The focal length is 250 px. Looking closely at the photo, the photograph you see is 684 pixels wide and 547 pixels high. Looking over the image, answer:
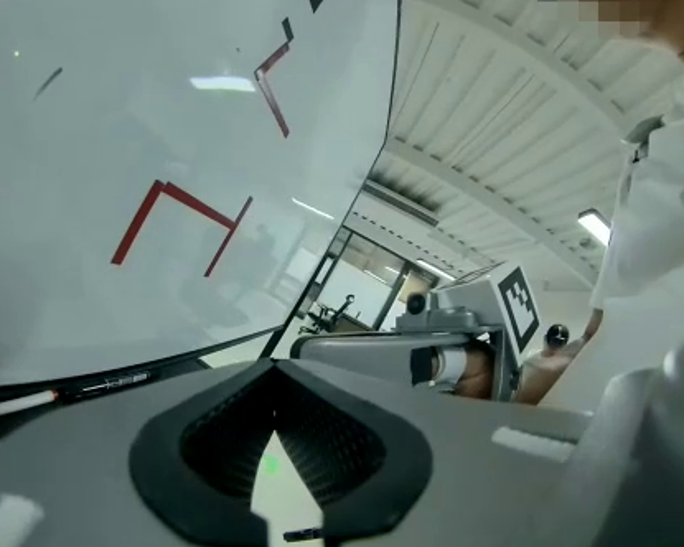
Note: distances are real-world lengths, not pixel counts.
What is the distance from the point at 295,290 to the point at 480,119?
2.249 m

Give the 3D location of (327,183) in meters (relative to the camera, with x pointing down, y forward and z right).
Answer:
(-0.210, 0.561, -0.029)

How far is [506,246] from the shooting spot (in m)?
3.737

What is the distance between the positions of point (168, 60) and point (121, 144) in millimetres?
69

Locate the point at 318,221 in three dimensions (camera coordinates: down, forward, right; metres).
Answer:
(-0.138, 0.654, -0.059)

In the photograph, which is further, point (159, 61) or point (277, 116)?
point (277, 116)

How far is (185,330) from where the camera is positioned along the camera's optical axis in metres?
0.308

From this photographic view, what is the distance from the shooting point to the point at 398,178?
11.217ft

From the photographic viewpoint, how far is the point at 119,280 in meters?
0.162

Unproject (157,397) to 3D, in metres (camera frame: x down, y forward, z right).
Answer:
(0.040, 0.058, -0.052)

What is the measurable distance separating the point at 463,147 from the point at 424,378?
283.8 cm

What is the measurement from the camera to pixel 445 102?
74.75 inches

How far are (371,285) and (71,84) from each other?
5205mm

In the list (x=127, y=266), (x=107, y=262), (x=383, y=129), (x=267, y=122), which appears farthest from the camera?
(x=383, y=129)

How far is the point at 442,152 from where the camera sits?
8.456 ft

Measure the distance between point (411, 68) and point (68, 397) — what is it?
2.514m

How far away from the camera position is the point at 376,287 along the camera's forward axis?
5208 mm

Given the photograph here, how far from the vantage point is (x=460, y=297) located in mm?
191

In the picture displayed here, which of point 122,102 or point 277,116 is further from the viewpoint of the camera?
point 277,116

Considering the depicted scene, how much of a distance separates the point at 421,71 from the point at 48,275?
2.434 meters

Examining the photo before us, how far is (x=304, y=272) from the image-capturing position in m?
0.797

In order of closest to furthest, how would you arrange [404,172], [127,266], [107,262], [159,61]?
[159,61] < [107,262] < [127,266] < [404,172]

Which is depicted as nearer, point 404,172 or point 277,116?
point 277,116
